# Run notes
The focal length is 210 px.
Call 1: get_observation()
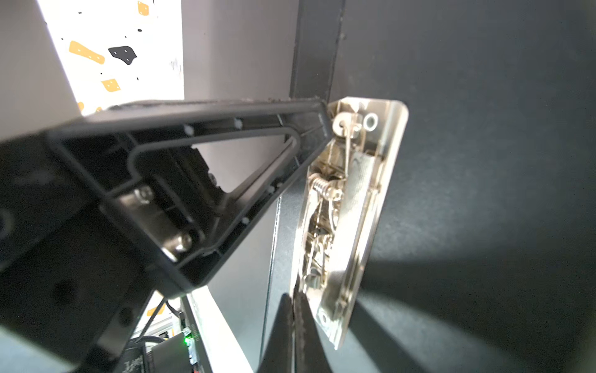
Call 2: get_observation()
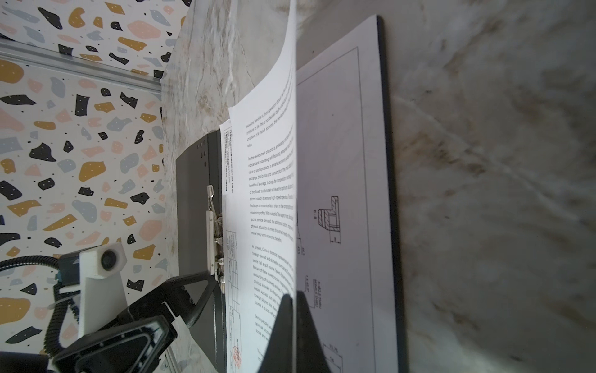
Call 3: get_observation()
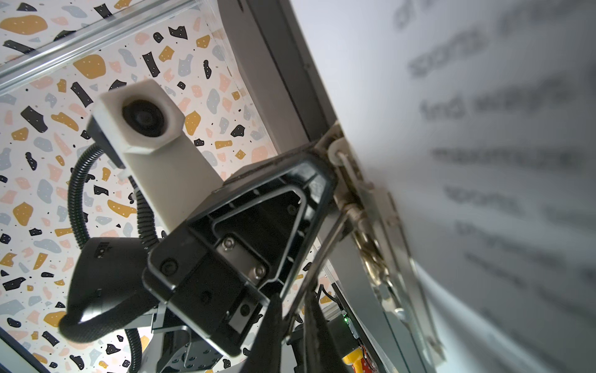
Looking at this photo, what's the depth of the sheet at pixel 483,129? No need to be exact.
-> 3 centimetres
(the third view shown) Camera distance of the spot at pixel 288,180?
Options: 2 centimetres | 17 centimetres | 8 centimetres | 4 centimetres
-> 8 centimetres
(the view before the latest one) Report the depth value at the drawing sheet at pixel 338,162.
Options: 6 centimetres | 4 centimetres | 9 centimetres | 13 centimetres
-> 13 centimetres
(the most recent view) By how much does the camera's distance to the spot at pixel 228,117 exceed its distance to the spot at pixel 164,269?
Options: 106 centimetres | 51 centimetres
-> 51 centimetres
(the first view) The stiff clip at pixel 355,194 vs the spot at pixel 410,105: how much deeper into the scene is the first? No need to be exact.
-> 2 centimetres
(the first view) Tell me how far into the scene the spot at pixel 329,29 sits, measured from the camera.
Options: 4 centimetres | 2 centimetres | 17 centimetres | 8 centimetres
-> 8 centimetres
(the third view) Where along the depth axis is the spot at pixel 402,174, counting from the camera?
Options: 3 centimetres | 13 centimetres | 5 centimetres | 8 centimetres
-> 5 centimetres
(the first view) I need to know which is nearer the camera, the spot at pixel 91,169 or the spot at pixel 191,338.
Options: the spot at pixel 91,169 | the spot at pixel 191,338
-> the spot at pixel 91,169
